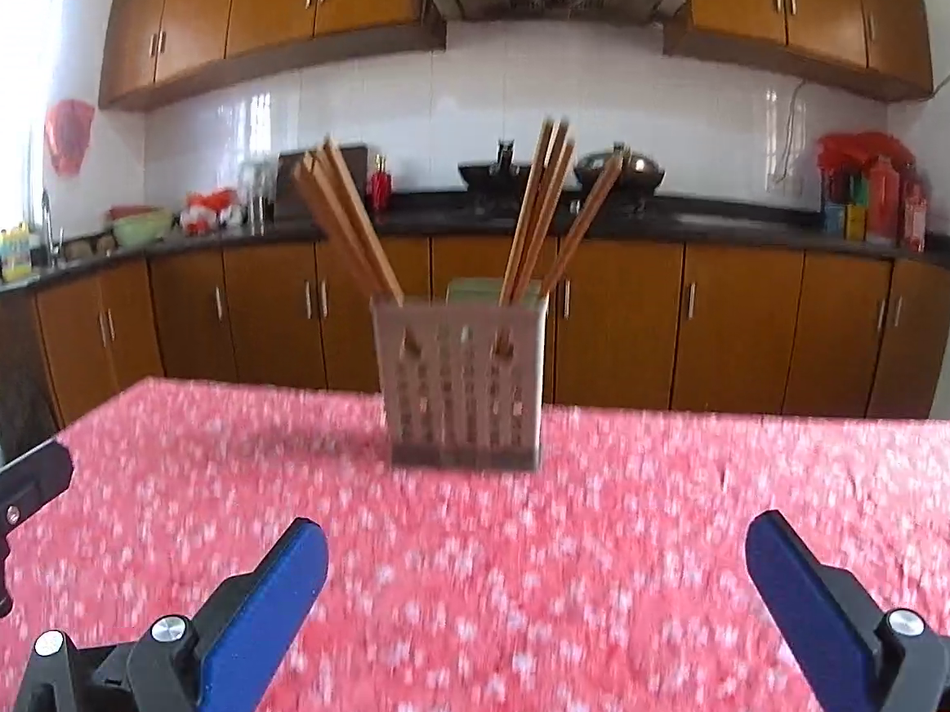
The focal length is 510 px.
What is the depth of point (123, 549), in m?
0.260
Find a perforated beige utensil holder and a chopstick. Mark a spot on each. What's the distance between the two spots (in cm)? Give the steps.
Perforated beige utensil holder: pixel (459, 365), depth: about 37.7 cm
Chopstick: pixel (546, 133), depth: about 29.2 cm
Difference in the image plane: about 15.8 cm
Depth difference = 37.7 - 29.2 = 8.5 cm
Total distance = sqrt(difference in the image plane^2 + depth difference^2) = sqrt(15.8^2 + 8.5^2) = 17.9 cm
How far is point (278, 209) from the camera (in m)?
1.852
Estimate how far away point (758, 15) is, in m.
1.317
